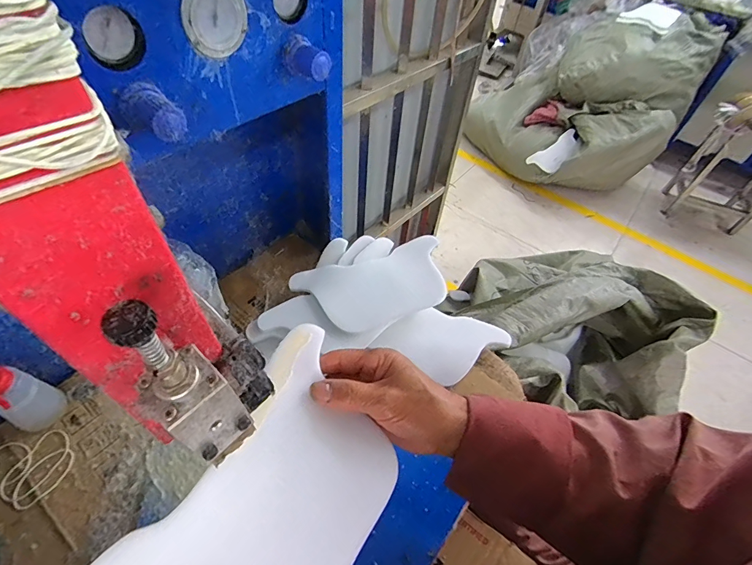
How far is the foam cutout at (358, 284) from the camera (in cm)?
61.9
